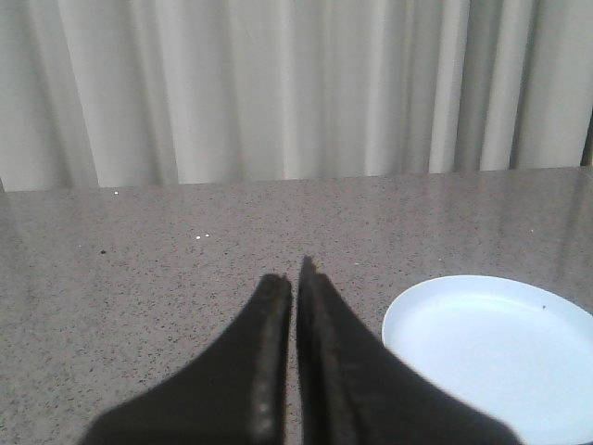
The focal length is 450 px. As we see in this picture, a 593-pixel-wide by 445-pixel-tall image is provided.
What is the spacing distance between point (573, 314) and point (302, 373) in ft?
1.235

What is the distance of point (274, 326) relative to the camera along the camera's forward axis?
0.089 metres

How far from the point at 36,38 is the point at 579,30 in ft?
2.624

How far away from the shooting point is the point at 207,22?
66.1 cm

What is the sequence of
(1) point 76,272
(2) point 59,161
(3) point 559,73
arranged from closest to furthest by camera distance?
(1) point 76,272 < (3) point 559,73 < (2) point 59,161

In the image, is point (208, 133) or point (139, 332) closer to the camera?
point (139, 332)

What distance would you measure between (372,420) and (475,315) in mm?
404

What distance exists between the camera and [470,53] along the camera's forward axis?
68.3 cm

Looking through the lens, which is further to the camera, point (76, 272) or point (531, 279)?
point (76, 272)

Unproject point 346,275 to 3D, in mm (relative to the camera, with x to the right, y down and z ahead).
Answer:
(53, 80, 492)

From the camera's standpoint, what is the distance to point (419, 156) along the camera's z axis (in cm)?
75.0

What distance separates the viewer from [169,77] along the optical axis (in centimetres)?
68.1

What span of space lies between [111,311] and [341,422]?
440 mm

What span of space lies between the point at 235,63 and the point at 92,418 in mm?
517

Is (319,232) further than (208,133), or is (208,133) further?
(208,133)

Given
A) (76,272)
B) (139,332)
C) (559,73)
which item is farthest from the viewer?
(559,73)

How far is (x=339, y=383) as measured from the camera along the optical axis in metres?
0.072

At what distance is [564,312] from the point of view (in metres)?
0.400

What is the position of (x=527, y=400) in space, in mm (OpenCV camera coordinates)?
(169, 145, 336)

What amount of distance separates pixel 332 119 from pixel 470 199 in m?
0.244

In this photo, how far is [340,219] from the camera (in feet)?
2.009

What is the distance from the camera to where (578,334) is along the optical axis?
0.384 m

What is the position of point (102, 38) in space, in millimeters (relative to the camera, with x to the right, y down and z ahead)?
(-284, -238, 668)
